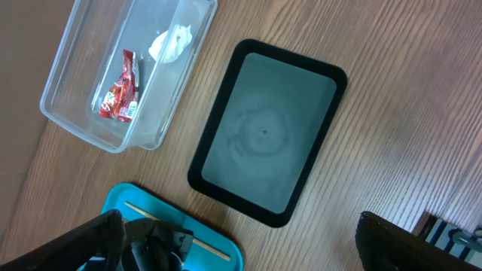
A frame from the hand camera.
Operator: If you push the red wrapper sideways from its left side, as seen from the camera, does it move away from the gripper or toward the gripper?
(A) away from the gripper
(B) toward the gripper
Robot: (B) toward the gripper
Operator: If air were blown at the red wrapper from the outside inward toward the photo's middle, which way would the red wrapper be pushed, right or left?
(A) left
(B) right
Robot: (B) right
